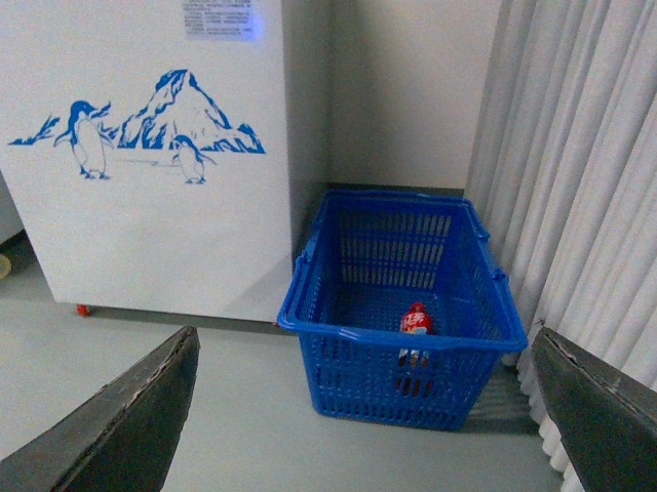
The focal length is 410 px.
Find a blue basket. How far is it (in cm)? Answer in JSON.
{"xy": [349, 380], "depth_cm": 66.2}
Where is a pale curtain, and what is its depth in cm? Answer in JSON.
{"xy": [585, 185], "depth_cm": 54.0}
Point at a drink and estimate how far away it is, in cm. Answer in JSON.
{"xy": [413, 323], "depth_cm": 81.8}
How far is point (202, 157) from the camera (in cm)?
65.8
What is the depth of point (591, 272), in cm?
53.5
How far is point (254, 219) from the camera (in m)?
0.719
